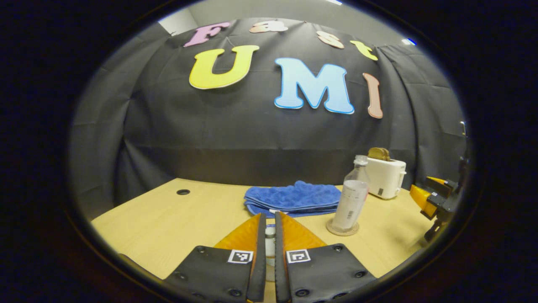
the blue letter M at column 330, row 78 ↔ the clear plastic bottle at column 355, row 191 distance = 59.6 centimeters
